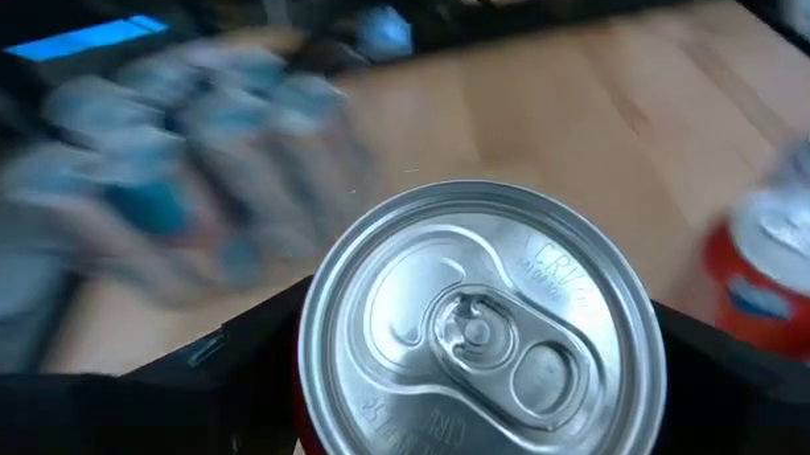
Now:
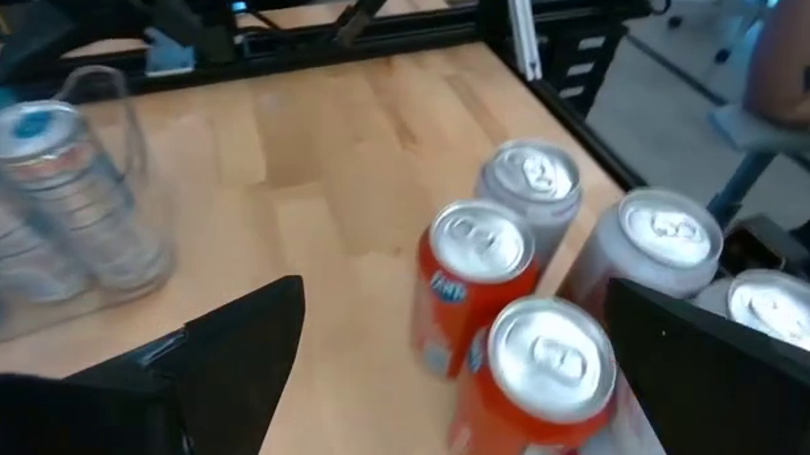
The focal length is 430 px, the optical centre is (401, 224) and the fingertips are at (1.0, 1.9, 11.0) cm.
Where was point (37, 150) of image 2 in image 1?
[302, 120]
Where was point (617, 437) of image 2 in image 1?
out of view
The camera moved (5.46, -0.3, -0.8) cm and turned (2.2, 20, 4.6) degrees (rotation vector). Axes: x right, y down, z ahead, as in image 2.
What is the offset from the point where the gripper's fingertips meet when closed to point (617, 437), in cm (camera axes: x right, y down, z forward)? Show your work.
Match in image 1: out of view, so can't triangulate
Depth by eye ~ 18.1 cm
Right of the camera ~ 9.2 cm
Down from the camera ~ 9.1 cm
From the fingertips = (right, down, depth) - fingertips = (9.2, 9.1, 18.1) - (1.0, 1.9, 11.0) = (8.2, 7.2, 7.1) cm
Would closing now pinch that exact spot? no
